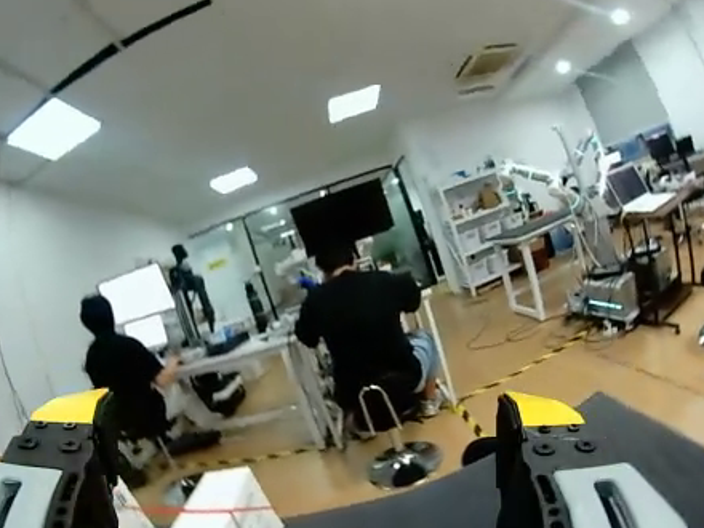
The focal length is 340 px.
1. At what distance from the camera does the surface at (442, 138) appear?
450.1 centimetres.
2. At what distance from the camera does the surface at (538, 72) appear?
364.9 centimetres.
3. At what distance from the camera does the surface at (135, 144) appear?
249.5 centimetres.
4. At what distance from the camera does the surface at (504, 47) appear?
286.2 centimetres.
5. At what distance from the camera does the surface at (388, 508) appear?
33.4 centimetres.
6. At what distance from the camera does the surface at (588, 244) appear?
211.4 centimetres.
